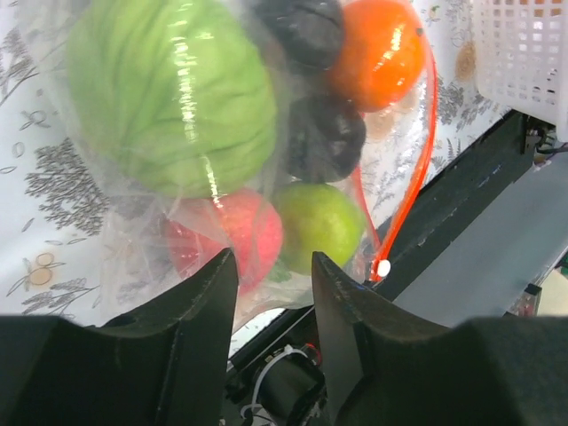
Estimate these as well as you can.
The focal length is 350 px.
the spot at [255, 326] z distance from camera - 12.7 inches
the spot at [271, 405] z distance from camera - 12.2 inches
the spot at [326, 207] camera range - 9.2 inches
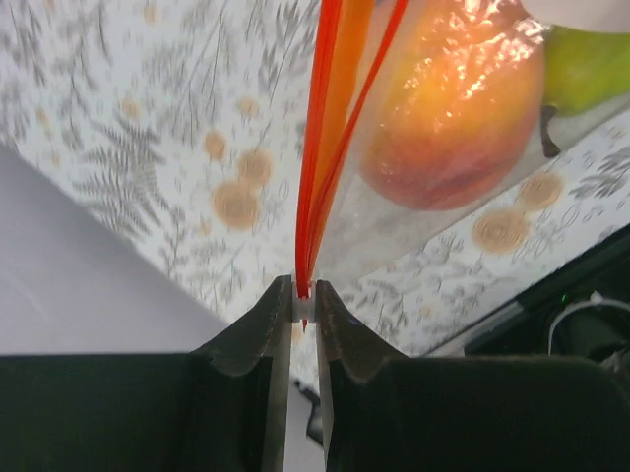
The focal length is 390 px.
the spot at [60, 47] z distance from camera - 12.5 inches
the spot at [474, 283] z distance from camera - 12.8 inches
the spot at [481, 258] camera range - 12.3 inches
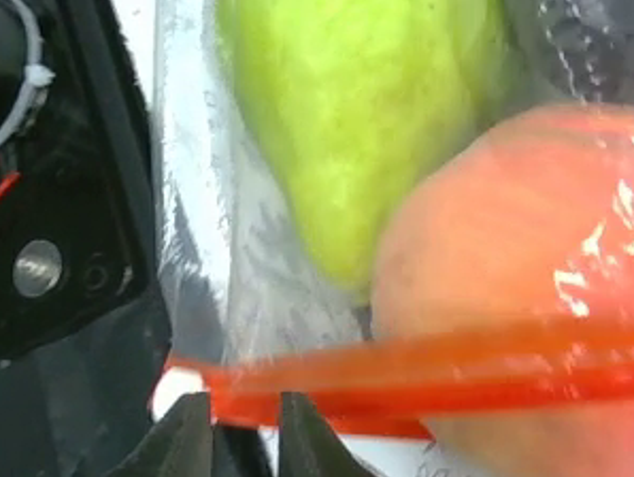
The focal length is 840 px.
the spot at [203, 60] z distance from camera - 10.8 inches
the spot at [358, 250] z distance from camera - 7.3 inches
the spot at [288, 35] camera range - 7.6 inches
